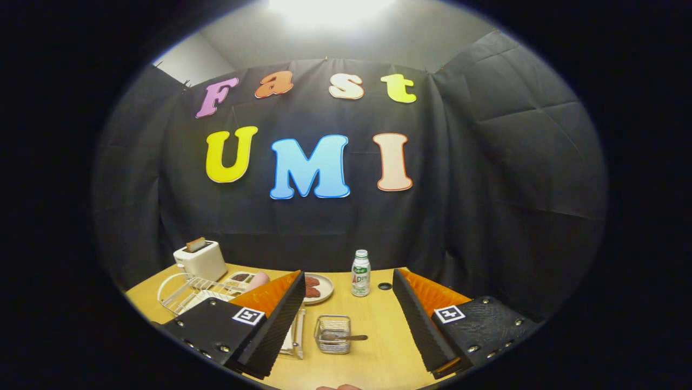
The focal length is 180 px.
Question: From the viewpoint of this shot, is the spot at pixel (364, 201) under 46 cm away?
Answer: No

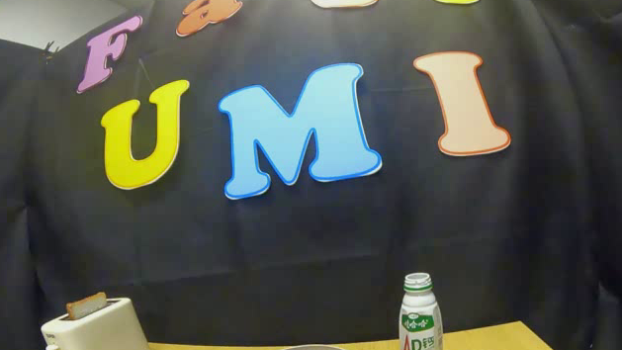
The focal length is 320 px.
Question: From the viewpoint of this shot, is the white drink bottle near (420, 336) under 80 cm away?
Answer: Yes

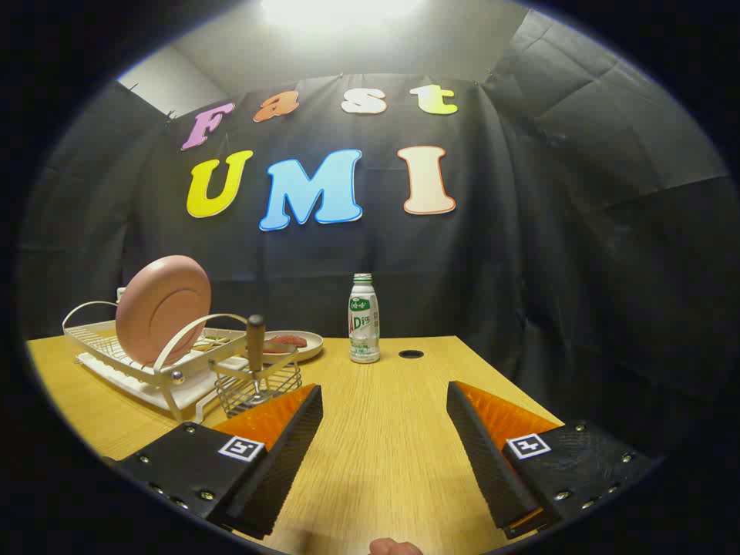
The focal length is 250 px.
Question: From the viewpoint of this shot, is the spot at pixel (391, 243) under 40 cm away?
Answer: No

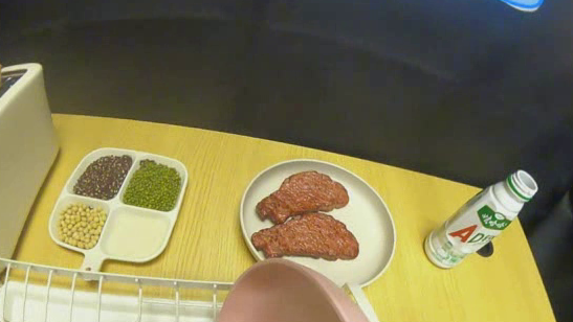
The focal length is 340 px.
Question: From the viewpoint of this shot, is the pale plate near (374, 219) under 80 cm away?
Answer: Yes

